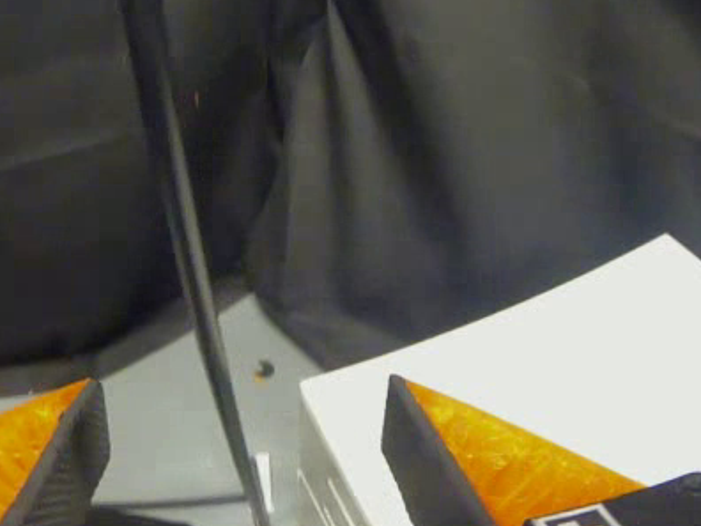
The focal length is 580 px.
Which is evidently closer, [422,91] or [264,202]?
[422,91]

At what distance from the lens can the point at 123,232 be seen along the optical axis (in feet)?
3.385

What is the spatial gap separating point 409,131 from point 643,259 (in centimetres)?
47.6

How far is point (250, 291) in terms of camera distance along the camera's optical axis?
1365 mm

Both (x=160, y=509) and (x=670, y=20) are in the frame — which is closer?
(x=670, y=20)

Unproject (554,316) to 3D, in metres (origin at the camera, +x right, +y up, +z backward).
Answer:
(0.207, -0.067, -0.552)

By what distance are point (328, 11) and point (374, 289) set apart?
0.603 m

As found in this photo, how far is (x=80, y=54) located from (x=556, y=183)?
0.777 metres

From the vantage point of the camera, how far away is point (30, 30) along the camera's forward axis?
2.364 ft

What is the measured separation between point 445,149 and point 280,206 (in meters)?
0.466

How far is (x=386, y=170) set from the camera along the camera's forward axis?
3.324 feet

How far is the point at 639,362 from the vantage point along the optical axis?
0.499 metres

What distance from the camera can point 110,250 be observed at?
1.040m

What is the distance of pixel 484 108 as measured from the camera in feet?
2.572

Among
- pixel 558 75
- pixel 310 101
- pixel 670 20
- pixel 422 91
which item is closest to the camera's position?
pixel 670 20

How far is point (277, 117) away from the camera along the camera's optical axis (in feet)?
3.664

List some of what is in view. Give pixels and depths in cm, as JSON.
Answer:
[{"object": "white box", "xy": [613, 372], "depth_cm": 49.6}, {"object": "black rack pole", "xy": [153, 89], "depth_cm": 22.3}]

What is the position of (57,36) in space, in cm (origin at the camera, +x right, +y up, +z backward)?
(-46.2, 39.9, -74.8)
